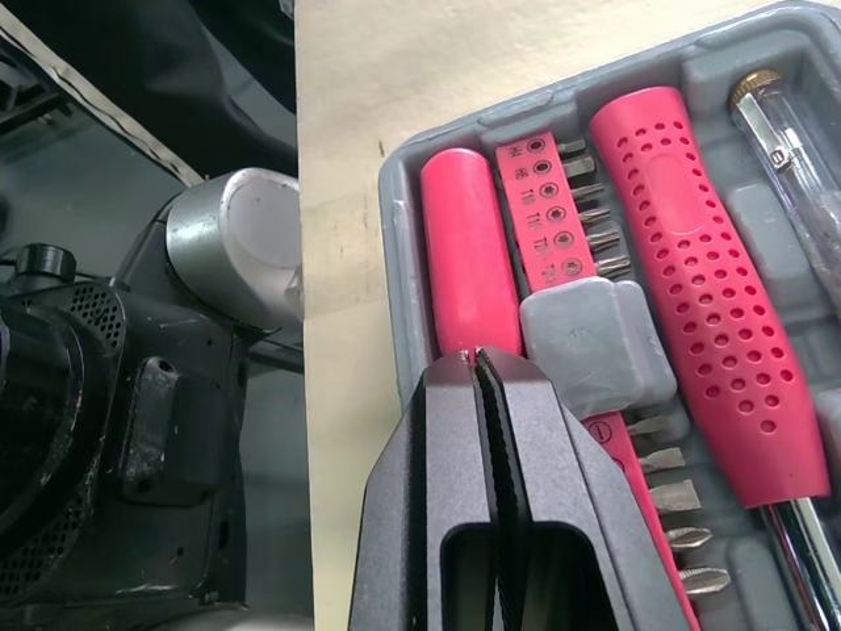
Query: So how long's the smooth pink handle @ (740,375), in cm? No need to be exact. Answer in a sentence.
Result: I'd say 10 centimeters.
Query: depth of the smooth pink handle @ (740,375)
I need it in cm. No need to be exact. Tell me briefly.
Result: About 10 centimeters.
